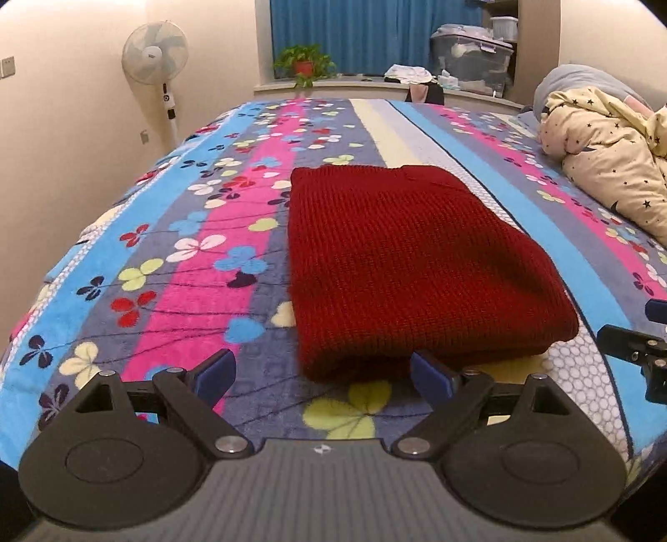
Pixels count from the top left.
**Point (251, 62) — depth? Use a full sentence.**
The camera is separated from point (251, 62) by 1.657m.

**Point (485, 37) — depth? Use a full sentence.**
The camera is separated from point (485, 37) by 1.509m.

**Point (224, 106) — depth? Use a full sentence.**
The camera is separated from point (224, 106) by 1.821m.

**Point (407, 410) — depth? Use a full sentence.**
The camera is separated from point (407, 410) by 0.231m.

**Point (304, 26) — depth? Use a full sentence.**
The camera is separated from point (304, 26) by 1.949m.

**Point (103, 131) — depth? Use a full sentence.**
The camera is separated from point (103, 131) by 1.279m.

